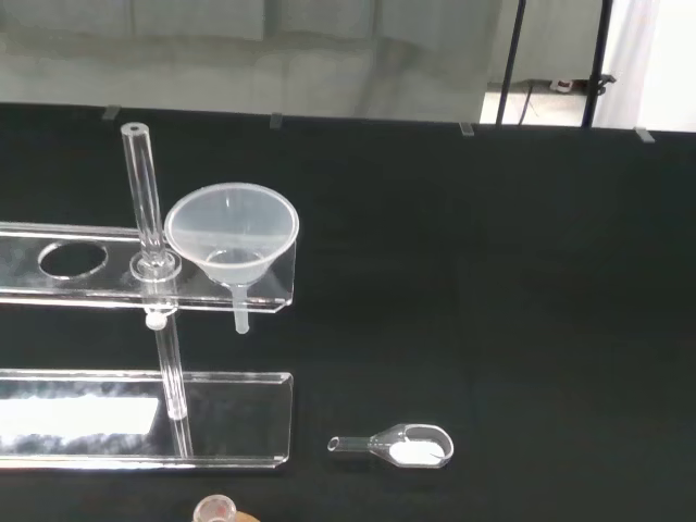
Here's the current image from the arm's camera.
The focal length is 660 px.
1. What's the distance from my viewpoint to the funnel near (231, 234)? [inches] Round it.
Approximately 19 inches.
2. Determine whether the surface at (635, 419) is positioned at a distance of less than 20 inches from the camera.
No.
3. How far back from the lens is the surface at (47, 469)? [inches] Round it.
Approximately 21 inches.
